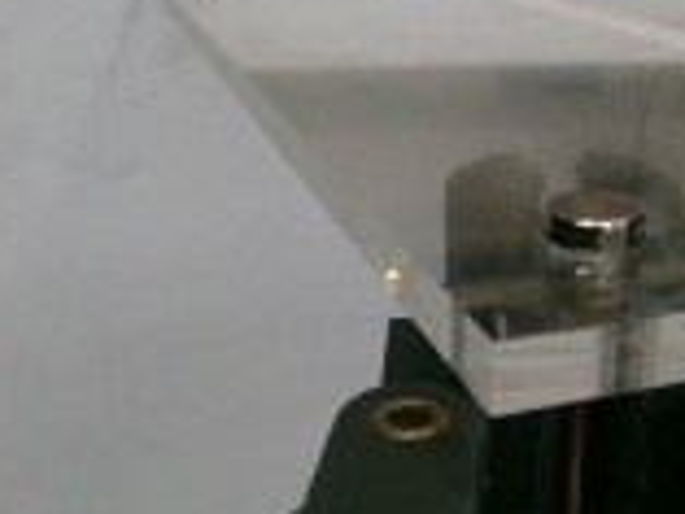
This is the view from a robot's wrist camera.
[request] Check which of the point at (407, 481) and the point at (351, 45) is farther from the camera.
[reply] the point at (351, 45)
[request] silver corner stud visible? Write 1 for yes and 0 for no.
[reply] 1
